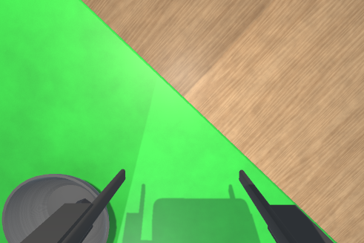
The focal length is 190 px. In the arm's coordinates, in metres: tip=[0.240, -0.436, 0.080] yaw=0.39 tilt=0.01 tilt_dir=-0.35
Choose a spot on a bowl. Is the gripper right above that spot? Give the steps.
Bowl: pixel (43, 203)
Going straight down, the gripper lands at: (182, 143)
Offset right in the picture ≈ -0.184 m
Offset up in the picture ≈ -0.080 m
Picture right, in the arm's axes = (cos(yaw), sin(yaw)) = (cos(0.39), sin(0.39)) = (0.925, 0.380)
Picture up, in the arm's axes = (-sin(yaw), cos(yaw)) = (-0.380, 0.925)
Move = offset right · picture right + offset up · picture up = -0.184 · (0.925, 0.380) + (-0.080) · (-0.380, 0.925) = (-0.140, -0.144) m
Goal = tip + move = (0.240, -0.436) + (-0.140, -0.144) = (0.100, -0.580) m
Distance to move = √((-0.140)² + (-0.144)²) = 0.201 m
Lined up (within 0.02 m)? 0.201 ≥ 0.02, so no
